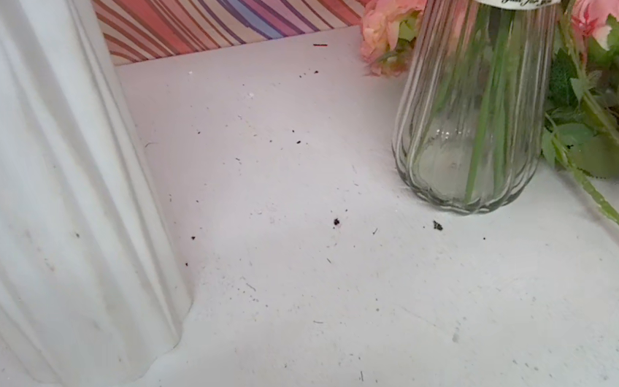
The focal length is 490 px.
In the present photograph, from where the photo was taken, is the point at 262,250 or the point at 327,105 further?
the point at 327,105

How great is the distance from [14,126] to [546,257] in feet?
0.933

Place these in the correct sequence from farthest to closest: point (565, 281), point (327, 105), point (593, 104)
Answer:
point (327, 105)
point (593, 104)
point (565, 281)

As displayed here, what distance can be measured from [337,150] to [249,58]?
6.15 inches

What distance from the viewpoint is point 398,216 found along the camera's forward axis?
1.088 ft

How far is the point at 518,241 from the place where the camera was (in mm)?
310

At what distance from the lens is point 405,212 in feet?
1.097

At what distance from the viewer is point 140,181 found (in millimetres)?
215

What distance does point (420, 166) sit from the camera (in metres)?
0.328

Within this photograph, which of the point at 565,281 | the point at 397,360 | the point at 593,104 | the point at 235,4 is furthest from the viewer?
the point at 235,4

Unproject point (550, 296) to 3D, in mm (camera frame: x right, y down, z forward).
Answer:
(147, 58, 279)

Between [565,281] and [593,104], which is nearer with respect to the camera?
[565,281]

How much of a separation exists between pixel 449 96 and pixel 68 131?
0.205 metres

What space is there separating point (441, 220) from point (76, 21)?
0.785 feet

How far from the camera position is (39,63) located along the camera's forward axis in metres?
0.162

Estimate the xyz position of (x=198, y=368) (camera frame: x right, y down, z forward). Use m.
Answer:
(-0.055, 0.085, 0.264)

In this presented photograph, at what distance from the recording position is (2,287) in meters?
0.203

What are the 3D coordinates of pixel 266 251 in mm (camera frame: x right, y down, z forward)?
(-24, 34, 317)

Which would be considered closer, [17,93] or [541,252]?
[17,93]

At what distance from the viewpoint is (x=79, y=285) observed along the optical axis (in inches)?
8.25

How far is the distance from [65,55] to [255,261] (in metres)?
0.170

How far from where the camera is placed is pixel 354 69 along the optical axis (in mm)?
467

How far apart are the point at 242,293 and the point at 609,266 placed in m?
0.231
